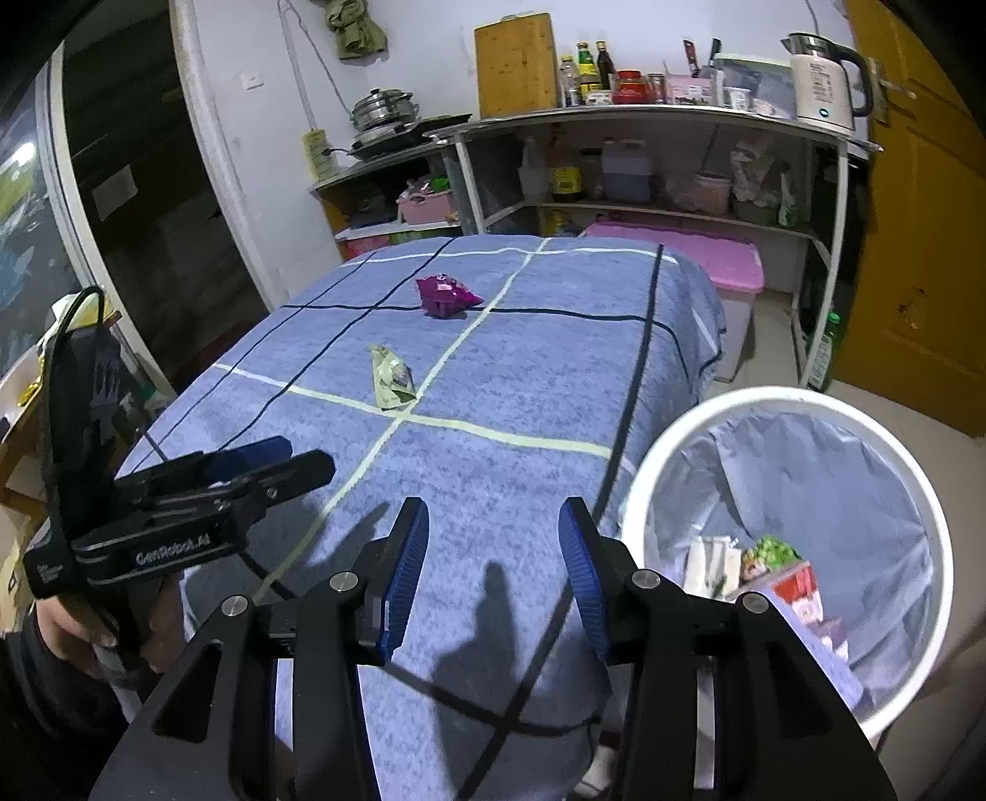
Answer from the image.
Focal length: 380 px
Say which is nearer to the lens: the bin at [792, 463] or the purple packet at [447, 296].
bin
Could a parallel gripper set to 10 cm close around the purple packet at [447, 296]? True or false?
true
